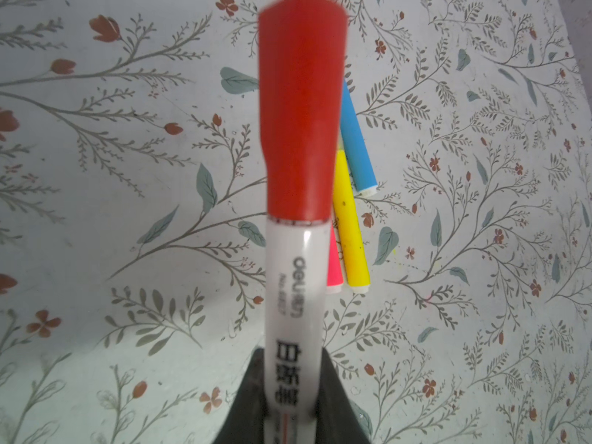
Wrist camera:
Query: What's the distance to pixel (329, 322) from the camera position?
Result: 17.9 centimetres
Query: Let me know whether pixel (472, 372) is farther from the camera than 10 centimetres.
Result: yes
Query: Do you think pixel (500, 303) or pixel (389, 222) is closer to the camera?
Result: pixel (389, 222)
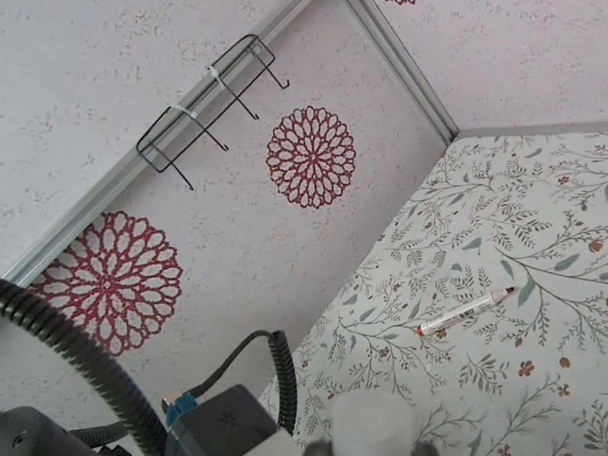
Query: What's the distance to pixel (426, 171) from the camera position?
Result: 93.5 centimetres
Query: Let me know whether pixel (598, 430) is farther from the camera than 70 centimetres.
Result: no
Query: Do you think pixel (408, 134) or pixel (40, 286) is closer to the camera?
Result: pixel (40, 286)
